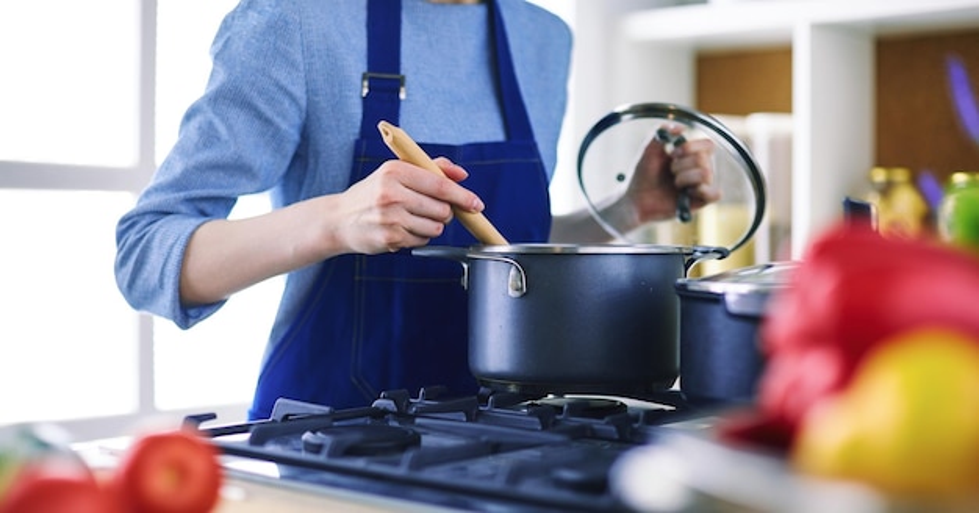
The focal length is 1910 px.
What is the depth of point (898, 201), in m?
3.365
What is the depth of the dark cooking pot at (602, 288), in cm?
170.8
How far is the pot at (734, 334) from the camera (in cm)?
152.0
